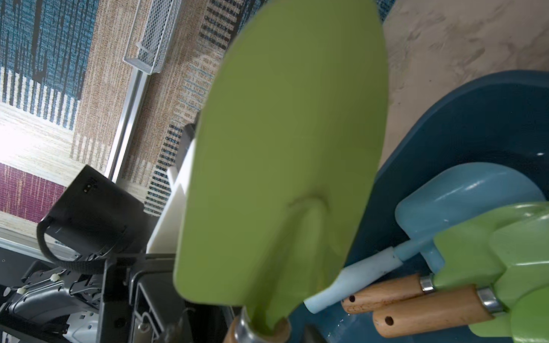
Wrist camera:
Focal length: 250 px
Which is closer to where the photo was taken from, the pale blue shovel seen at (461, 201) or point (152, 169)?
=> pale blue shovel seen at (461, 201)
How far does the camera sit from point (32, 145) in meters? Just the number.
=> 0.530
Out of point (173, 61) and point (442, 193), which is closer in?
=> point (442, 193)
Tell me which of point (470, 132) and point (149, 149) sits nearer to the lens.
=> point (470, 132)
